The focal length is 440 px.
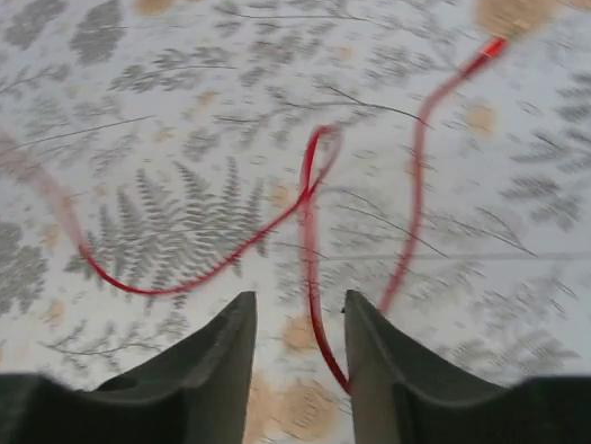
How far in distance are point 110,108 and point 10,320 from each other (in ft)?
0.564

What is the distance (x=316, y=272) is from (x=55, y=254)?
0.659 ft

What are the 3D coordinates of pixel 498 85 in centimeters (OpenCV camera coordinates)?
(10.7, -7.2, 23.3)

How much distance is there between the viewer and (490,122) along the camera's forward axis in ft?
0.750

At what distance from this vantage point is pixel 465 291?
8.25 inches

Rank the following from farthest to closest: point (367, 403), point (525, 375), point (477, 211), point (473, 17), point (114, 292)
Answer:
point (114, 292) > point (473, 17) > point (477, 211) > point (525, 375) > point (367, 403)

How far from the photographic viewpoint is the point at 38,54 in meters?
0.396

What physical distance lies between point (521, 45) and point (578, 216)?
0.319 feet

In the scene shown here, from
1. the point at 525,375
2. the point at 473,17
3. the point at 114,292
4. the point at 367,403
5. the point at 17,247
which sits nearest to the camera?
the point at 367,403

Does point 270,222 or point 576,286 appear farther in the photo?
point 270,222

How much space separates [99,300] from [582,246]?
28.1cm

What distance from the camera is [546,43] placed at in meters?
0.229

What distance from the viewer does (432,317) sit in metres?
0.212

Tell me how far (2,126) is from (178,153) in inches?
7.71

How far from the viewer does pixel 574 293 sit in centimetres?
19.2

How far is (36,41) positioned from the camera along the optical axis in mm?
403

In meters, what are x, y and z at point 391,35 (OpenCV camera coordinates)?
(0.057, -0.110, 0.266)

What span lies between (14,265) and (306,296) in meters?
0.238

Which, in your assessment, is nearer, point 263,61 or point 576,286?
point 576,286

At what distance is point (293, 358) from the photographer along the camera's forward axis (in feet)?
0.761

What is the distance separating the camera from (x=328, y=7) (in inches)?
11.41

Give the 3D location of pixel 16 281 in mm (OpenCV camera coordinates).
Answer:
(-207, 44, 327)

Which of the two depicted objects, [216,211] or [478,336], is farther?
[216,211]
